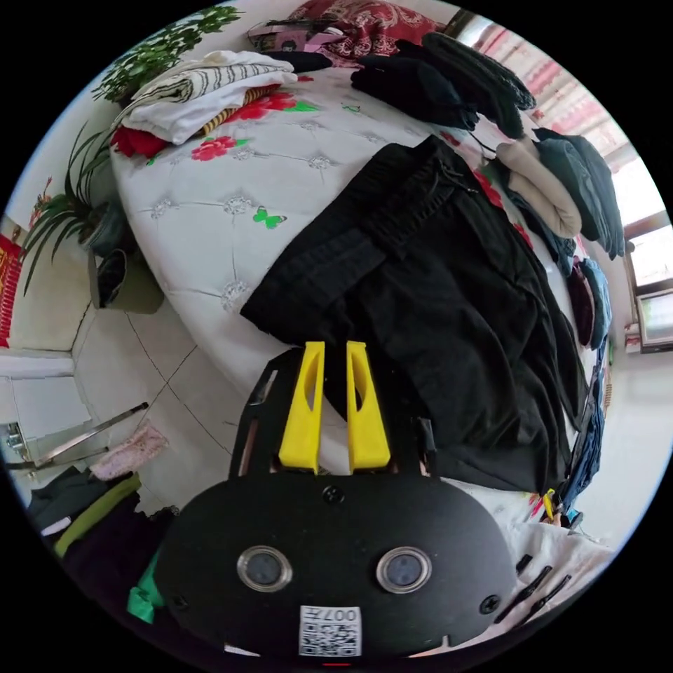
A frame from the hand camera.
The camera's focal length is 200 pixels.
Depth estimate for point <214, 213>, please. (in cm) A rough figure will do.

approximately 15 cm

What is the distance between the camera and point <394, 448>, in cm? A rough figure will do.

approximately 6 cm

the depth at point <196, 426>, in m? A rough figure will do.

approximately 0.75 m

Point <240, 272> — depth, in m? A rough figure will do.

approximately 0.16 m

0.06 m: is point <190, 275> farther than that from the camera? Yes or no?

yes

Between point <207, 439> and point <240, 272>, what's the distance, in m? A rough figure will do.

approximately 0.96 m

